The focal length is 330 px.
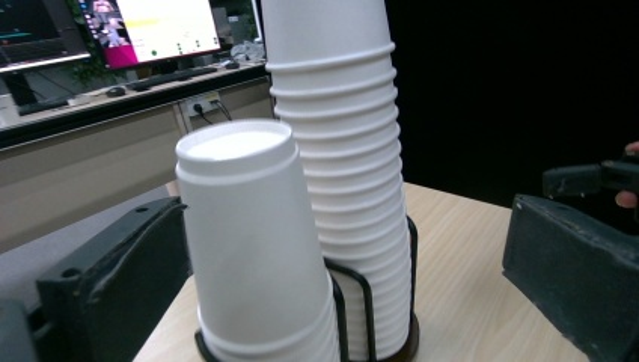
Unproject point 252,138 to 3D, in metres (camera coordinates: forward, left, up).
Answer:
(0.163, 0.033, 0.022)

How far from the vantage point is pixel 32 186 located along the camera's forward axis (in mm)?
1183

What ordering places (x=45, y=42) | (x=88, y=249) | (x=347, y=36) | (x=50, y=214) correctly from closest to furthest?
(x=88, y=249), (x=347, y=36), (x=50, y=214), (x=45, y=42)

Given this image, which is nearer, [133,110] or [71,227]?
[133,110]

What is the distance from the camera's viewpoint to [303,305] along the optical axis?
0.596 feet

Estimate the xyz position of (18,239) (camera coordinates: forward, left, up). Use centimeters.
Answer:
(119.0, 110.2, -21.2)

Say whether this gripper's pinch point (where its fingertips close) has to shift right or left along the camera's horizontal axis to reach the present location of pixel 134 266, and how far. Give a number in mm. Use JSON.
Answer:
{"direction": "left", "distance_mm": 48}

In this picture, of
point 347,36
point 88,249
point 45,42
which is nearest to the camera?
point 88,249

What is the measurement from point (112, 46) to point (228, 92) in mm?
595

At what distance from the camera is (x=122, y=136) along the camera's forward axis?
4.476 feet

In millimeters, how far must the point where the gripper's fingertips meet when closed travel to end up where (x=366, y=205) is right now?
118

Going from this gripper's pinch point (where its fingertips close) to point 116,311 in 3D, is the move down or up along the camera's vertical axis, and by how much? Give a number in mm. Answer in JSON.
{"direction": "down", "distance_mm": 18}

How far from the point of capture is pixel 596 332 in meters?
0.07

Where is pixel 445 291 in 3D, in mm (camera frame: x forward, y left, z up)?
(371, -143, -126)

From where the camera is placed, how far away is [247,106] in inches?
69.41

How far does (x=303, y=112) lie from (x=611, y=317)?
0.17 m

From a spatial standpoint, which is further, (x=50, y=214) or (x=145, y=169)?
(x=145, y=169)

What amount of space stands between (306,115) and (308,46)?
4.0cm

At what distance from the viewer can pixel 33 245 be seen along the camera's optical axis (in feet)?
4.04

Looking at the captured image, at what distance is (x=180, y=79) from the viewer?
163.7cm

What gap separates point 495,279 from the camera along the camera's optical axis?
376mm

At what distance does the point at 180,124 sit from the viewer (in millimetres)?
1520

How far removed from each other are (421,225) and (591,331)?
16.84 inches

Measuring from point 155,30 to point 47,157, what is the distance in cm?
86.7

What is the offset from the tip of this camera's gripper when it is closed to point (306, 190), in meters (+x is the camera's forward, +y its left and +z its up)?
(0.061, 0.016, 0.002)

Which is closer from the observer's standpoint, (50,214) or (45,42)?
(50,214)

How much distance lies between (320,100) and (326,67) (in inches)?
0.77
